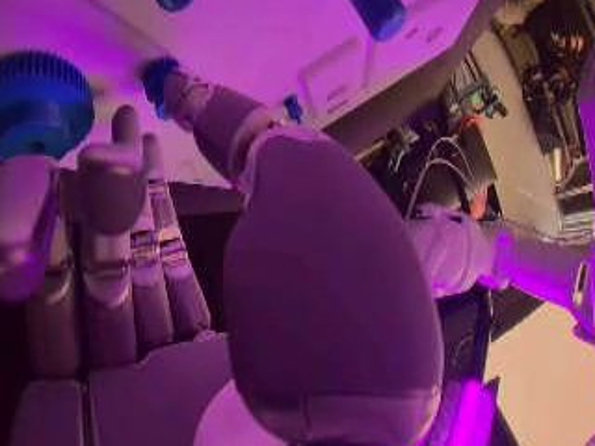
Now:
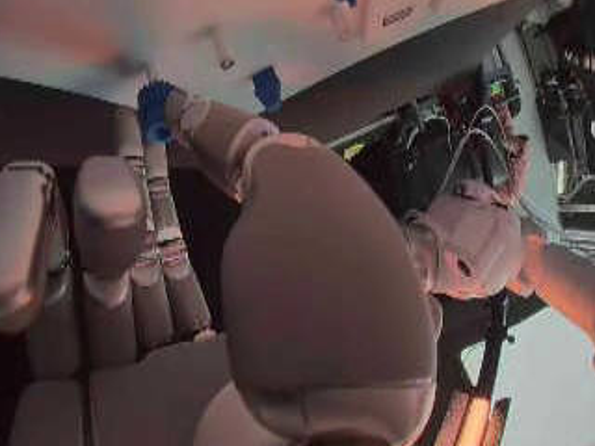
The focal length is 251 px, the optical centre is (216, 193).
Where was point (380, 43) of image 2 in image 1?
[334, 117]
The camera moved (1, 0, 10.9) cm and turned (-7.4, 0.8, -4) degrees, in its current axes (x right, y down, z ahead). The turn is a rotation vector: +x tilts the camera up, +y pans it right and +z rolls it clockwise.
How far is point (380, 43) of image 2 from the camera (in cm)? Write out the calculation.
Same point in image 1: (334, 117)
Lens distortion: too large to triangulate
Depth ≈ 18.1 cm
